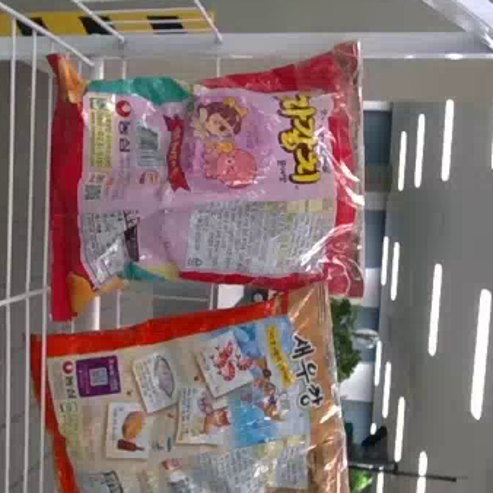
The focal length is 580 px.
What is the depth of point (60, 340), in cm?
40.0
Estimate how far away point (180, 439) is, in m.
0.389
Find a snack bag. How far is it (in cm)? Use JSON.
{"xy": [183, 416], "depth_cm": 39.0}
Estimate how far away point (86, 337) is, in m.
0.403
